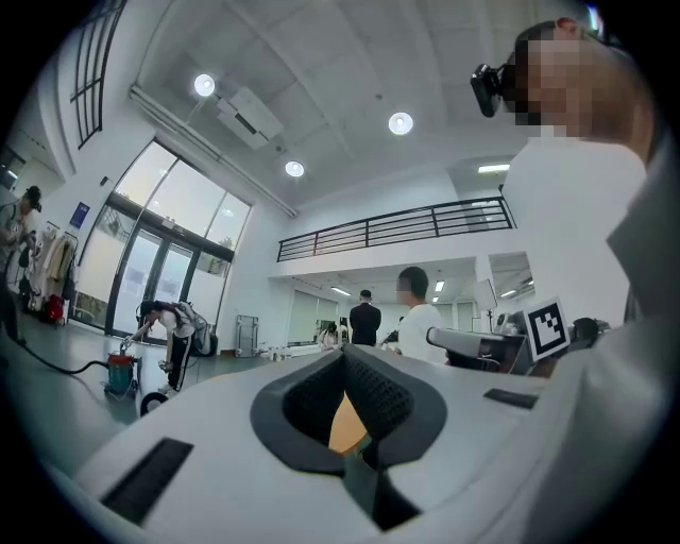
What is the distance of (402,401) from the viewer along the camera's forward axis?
12.6 centimetres

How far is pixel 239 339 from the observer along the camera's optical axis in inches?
134.07

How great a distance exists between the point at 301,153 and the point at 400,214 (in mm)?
3368

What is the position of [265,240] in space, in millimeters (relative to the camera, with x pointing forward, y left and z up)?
(4467, 2275, 850)

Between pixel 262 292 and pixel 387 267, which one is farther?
pixel 262 292

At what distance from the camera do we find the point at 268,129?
8.931 ft

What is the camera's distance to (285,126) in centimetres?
323.2

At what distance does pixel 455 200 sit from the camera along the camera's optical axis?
2.794 m

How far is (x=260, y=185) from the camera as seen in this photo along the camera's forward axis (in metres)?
3.889

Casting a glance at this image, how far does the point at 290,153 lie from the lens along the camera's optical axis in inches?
156.52

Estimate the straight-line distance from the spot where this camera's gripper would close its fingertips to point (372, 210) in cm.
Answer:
393.4

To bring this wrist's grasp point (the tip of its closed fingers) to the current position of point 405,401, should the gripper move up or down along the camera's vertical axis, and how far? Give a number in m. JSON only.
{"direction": "down", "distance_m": 0.075}

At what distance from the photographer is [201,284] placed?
3.032 meters

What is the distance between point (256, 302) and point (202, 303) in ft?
4.567

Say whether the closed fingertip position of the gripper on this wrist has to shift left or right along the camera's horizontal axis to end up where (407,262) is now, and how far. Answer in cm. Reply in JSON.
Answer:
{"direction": "right", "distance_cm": 115.4}

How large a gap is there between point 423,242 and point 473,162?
265.5 cm

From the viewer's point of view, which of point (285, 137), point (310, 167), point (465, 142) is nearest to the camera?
point (465, 142)

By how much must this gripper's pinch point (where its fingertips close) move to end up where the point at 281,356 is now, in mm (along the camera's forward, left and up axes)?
(4044, 1764, -2482)

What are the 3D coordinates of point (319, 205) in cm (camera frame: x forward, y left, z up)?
(472.2, 68.9, 196.4)

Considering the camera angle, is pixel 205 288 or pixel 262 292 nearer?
pixel 205 288

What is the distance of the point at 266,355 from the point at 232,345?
949 mm

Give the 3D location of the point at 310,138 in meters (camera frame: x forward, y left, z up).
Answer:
(3.606, 0.837, 3.548)

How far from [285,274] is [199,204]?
9.336 ft

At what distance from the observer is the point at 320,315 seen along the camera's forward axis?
6.491 metres

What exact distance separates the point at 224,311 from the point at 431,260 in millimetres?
4572

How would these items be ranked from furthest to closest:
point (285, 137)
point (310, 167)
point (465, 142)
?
point (310, 167)
point (285, 137)
point (465, 142)

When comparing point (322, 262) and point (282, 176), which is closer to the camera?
point (322, 262)
